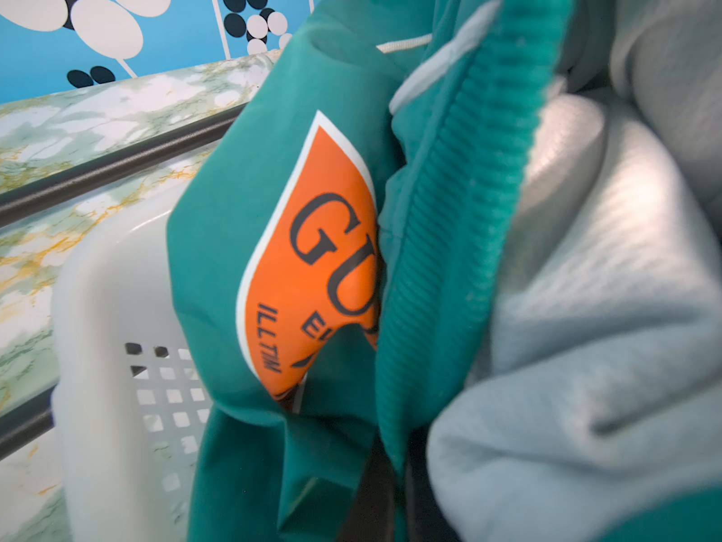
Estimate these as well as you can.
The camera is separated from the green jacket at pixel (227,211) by 9.2 centimeters.
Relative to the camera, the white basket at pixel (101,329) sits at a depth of 13.1 centimeters.
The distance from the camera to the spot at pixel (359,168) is 8.5 centimeters.
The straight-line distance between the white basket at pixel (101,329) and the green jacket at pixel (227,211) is 8.2 centimeters.
